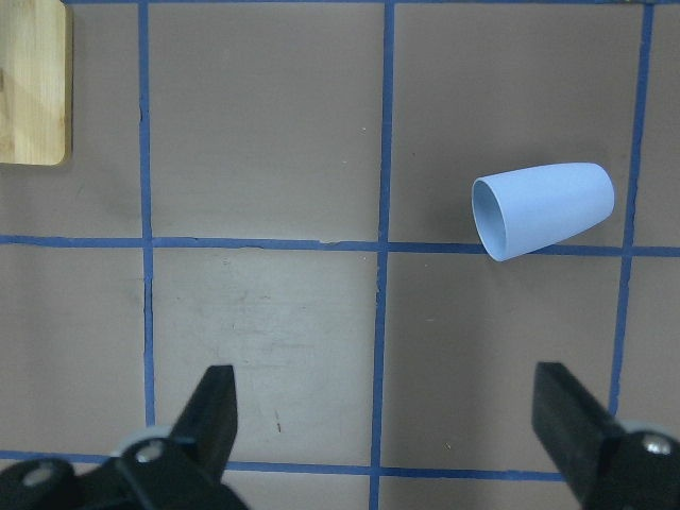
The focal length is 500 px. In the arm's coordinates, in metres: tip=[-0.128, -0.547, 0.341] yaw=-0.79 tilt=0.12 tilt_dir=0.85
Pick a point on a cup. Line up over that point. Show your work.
Cup: at (527, 209)
Going straight down, the gripper lands at: (371, 262)
Error right in the picture ≈ 0.130 m
Error up in the picture ≈ 0.050 m
Picture right, in the arm's axes = (cos(yaw), sin(yaw)) = (cos(-0.79), sin(-0.79)) = (0.704, -0.710)
Picture up, in the arm's axes = (-sin(yaw), cos(yaw)) = (0.710, 0.704)
Move = error right * picture right + error up * picture up = 0.130 * (0.704, -0.710) + 0.050 * (0.710, 0.704) = (0.127, -0.057) m
Target = tip + move = (-0.128, -0.547) + (0.127, -0.057) = (-0.001, -0.604) m
Distance to move = sqrt(0.127^2 + (-0.057)^2) = 0.139 m
Already lined up (within 0.02 m)? 0.139 >= 0.02, so no
